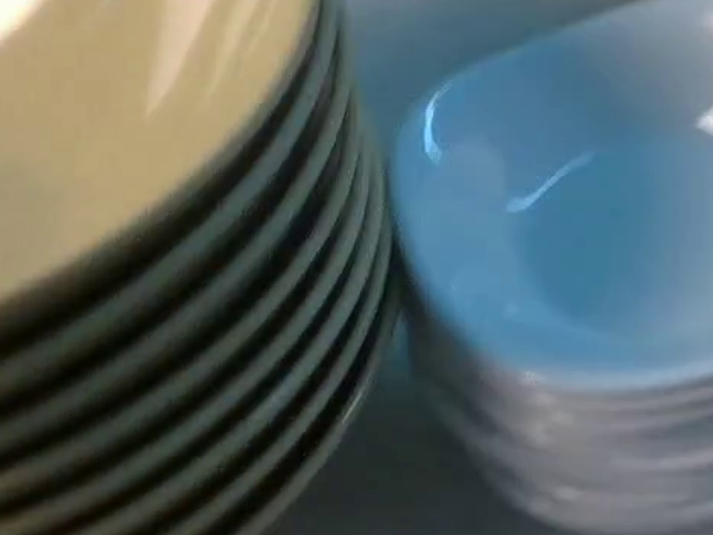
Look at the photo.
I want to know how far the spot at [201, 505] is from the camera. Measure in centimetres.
31.7cm or so.

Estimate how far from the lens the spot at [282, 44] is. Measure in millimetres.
Somewhere near 289mm.

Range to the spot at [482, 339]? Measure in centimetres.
Looks like 32.9cm.

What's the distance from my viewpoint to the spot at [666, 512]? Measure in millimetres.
The camera is 345mm from the spot at [666, 512].

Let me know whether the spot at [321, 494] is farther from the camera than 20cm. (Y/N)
Y

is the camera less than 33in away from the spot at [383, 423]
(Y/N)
Y

